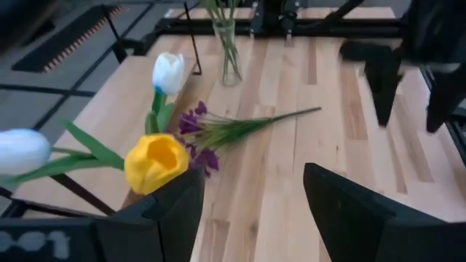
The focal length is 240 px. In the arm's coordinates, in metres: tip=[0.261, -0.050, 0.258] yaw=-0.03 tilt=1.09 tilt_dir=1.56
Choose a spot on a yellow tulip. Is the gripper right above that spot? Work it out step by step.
Yellow tulip: pixel (157, 163)
Going straight down, the gripper lands: below the image
Error right in the image ~ -0.049 m
Error up in the image ~ 0.010 m
Image right, in the arm's axes = (cos(yaw), sin(yaw)) = (cos(-0.03), sin(-0.03)) = (1.000, -0.030)
Image up, in the arm's axes = (-sin(yaw), cos(yaw)) = (0.030, 1.000)
Move = error right * image right + error up * image up = -0.049 * (1.000, -0.030) + 0.010 * (0.030, 1.000) = (-0.049, 0.011) m
Goal = tip + move = (0.261, -0.050) + (-0.049, 0.011) = (0.212, -0.039) m
Distance to move = sqrt((-0.049)**2 + 0.011**2) = 0.050 m
Lined up (within 0.02 m)? 0.050 >= 0.02, so no
